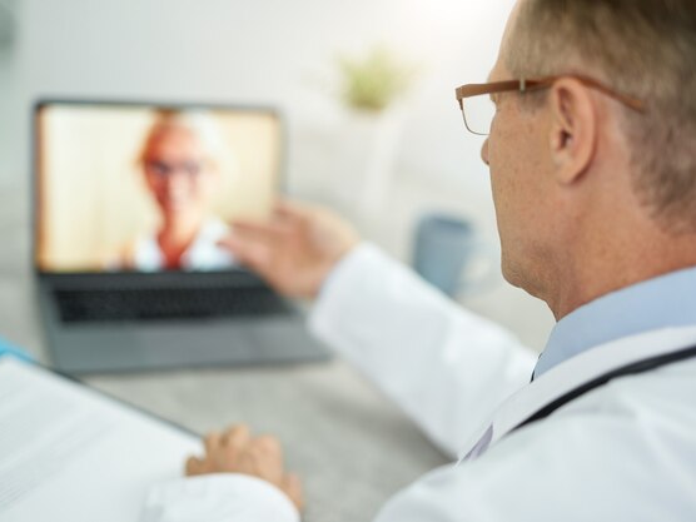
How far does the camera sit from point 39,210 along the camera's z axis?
1.11 m

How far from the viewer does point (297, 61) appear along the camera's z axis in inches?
72.8

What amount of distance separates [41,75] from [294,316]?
77 cm

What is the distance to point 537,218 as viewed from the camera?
58 centimetres

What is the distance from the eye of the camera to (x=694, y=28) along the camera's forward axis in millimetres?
496

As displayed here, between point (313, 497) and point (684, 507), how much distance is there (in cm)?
43

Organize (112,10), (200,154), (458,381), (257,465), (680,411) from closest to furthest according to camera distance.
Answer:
(680,411)
(257,465)
(458,381)
(200,154)
(112,10)

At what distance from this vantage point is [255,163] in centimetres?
124

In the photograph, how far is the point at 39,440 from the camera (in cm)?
76

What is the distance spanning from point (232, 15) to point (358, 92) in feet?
1.38

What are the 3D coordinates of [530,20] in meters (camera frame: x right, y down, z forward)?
(0.12, -0.16, 0.56)

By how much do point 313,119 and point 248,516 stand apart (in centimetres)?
136

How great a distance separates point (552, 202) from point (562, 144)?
0.04 m

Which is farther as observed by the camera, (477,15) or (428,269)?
(428,269)

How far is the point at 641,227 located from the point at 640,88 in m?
0.09

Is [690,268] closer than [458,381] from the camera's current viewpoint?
Yes

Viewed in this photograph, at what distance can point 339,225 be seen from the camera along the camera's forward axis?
3.80ft

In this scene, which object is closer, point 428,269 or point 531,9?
point 531,9

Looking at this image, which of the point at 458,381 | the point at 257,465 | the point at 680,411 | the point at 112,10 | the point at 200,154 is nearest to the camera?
the point at 680,411

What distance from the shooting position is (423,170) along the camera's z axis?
176 centimetres

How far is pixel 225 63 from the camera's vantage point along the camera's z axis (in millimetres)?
1770

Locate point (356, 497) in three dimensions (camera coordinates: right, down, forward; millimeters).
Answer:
(8, 237, 840)

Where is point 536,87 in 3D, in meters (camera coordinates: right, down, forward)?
(0.12, -0.12, 0.56)
